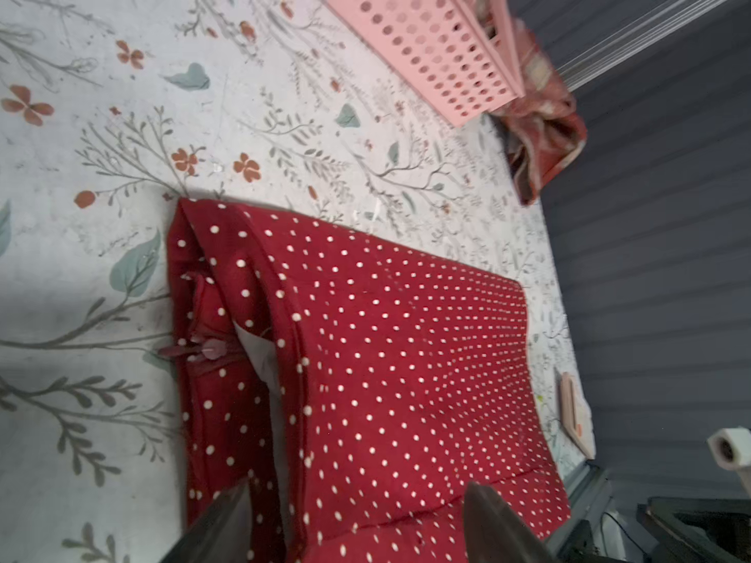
**how far ahead along the gripper direction is the cloth at pixel (396, 331)
Give it in mm. A rough figure will do. Return JSON.**
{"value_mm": 146}

**For this frame, decide whether the end effector is aligned with the cloth at pixel (396, 331) to within 30 millimetres. Return JSON.**
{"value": false}

